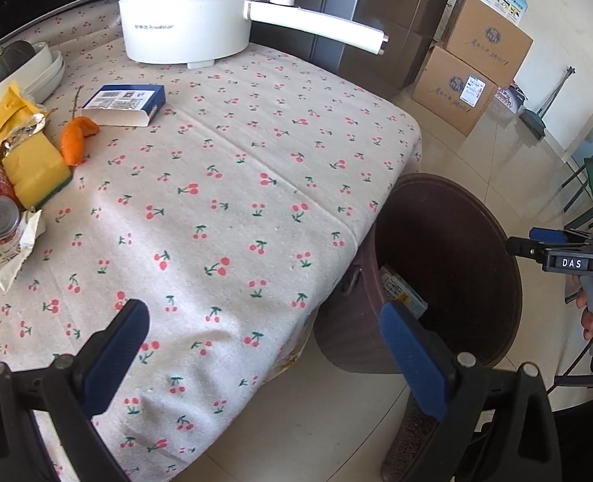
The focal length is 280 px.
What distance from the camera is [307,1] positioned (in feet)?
1.312

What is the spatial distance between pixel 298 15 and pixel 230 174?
0.273 metres

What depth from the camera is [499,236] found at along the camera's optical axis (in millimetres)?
326

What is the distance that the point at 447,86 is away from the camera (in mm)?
924

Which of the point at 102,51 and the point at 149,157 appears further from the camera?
the point at 102,51

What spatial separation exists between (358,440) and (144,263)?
490mm

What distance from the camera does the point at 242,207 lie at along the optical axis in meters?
0.211

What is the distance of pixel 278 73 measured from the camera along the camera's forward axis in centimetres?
35.4

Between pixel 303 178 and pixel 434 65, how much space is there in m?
1.113

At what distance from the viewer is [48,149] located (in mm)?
176

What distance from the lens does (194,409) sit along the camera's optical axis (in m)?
0.150

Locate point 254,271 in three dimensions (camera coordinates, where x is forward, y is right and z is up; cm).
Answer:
(18.5, -2.8, -2.1)

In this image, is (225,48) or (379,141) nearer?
(379,141)

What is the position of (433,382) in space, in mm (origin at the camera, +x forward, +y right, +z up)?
(68, 43, -43)

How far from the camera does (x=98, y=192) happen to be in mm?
191

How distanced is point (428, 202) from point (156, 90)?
1.268 feet

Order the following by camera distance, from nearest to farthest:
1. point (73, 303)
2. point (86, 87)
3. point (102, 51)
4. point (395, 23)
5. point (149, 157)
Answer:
point (73, 303)
point (149, 157)
point (86, 87)
point (102, 51)
point (395, 23)

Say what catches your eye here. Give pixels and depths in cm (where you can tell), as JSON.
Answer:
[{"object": "yellow sponge", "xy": [36, 175], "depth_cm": 16.1}, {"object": "counter", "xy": [230, 195], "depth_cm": 21.6}, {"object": "dark squash", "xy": [7, 63]}, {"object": "blue box", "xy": [123, 103], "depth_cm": 22.5}, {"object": "white pot", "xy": [186, 7], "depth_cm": 23.8}]
